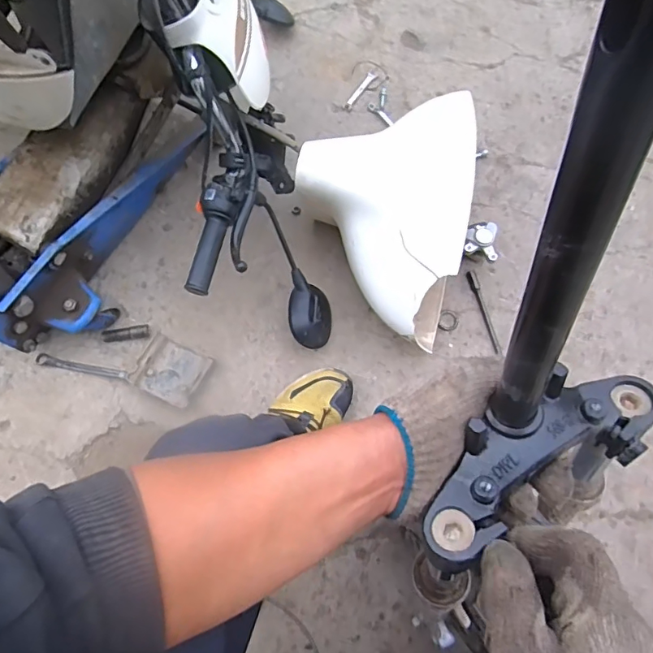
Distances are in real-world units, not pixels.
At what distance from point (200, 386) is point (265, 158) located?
393 mm

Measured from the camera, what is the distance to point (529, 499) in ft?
0.986

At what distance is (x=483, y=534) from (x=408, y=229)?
53.7 cm

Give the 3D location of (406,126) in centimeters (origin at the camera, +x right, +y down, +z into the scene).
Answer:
(12.9, -32.2, 79.1)

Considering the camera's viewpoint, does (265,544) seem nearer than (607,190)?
No

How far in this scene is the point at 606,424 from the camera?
1.023 ft

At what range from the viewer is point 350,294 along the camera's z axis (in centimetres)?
92.6

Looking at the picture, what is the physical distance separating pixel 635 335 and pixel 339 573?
69.2 centimetres

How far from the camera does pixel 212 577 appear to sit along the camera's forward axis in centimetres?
26.2

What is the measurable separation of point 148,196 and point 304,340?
1.308 ft

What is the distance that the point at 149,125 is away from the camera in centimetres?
86.0

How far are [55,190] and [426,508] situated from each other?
0.757 m

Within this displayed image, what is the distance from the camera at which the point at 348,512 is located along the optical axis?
295mm

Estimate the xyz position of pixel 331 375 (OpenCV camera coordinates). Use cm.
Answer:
(0.9, 8.2, 81.9)

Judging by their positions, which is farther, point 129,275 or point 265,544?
point 129,275

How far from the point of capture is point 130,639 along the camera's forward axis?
0.819 feet

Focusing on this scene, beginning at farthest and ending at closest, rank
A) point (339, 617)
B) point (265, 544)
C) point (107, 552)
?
point (339, 617)
point (265, 544)
point (107, 552)

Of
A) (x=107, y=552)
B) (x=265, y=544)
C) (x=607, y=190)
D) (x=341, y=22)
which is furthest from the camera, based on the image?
(x=341, y=22)

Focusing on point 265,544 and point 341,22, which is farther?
point 341,22

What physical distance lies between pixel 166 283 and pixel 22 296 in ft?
0.773

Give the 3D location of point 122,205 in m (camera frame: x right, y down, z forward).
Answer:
(-0.349, -0.208, 0.842)

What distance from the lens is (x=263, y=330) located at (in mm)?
902

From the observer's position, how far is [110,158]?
2.689 ft
